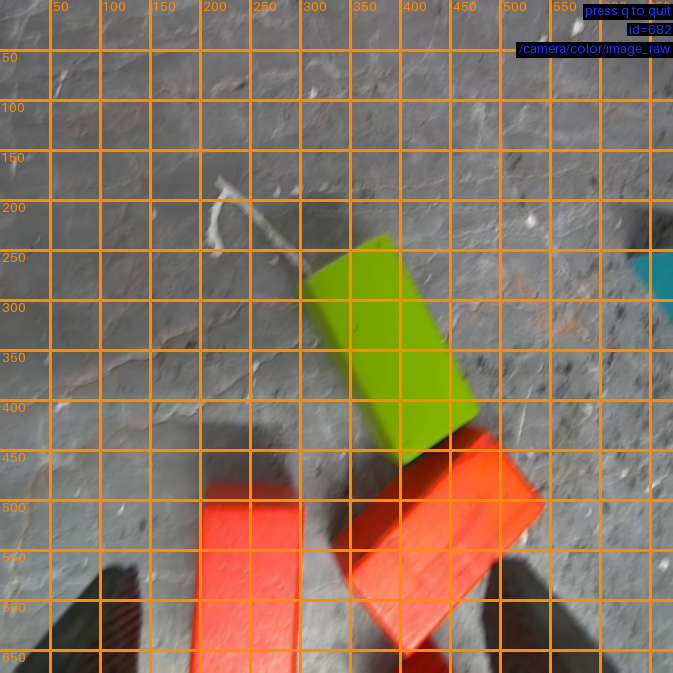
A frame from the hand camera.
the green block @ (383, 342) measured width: 33 mm
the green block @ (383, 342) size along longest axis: 60 mm
